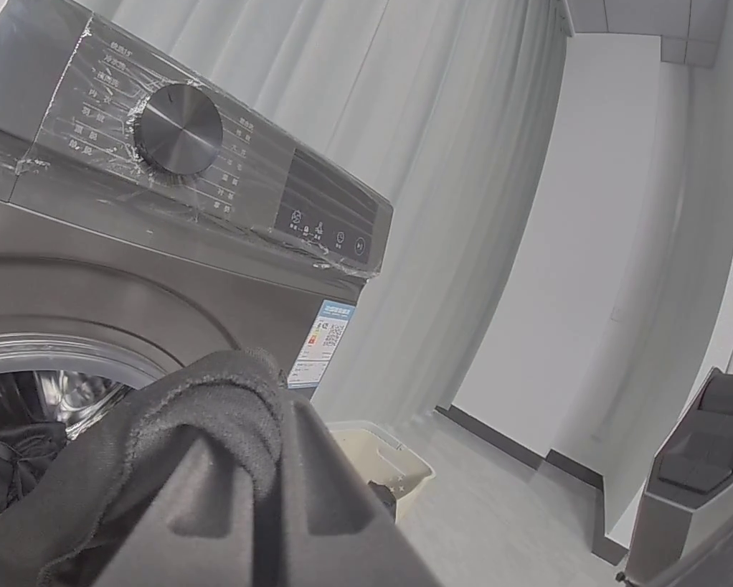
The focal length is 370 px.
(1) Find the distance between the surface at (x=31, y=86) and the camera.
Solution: About 12.1 centimetres
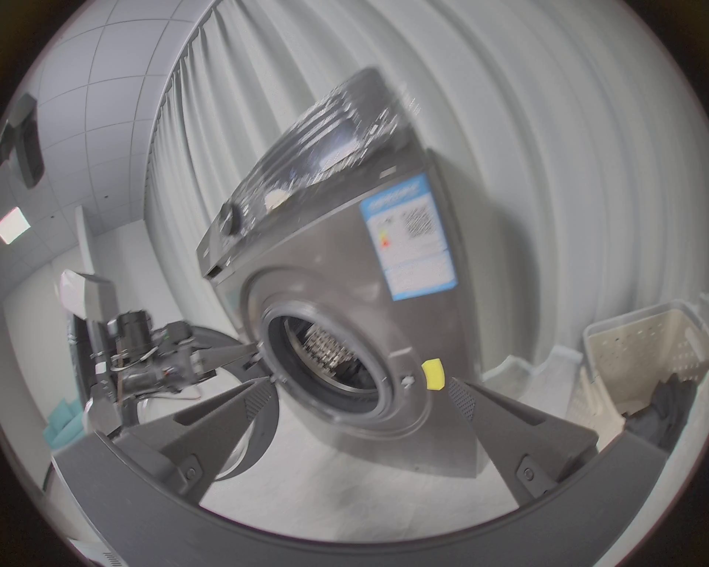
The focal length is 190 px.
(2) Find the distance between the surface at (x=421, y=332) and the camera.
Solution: About 21.7 centimetres
